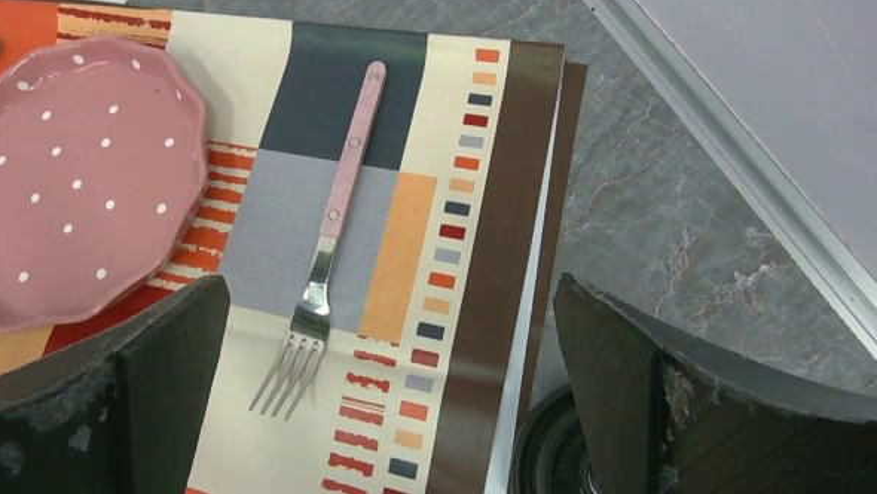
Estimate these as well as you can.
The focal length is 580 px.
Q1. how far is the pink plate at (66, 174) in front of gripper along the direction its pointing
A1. 177 mm

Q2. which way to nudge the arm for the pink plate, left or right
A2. left

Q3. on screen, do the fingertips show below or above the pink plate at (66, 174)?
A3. below

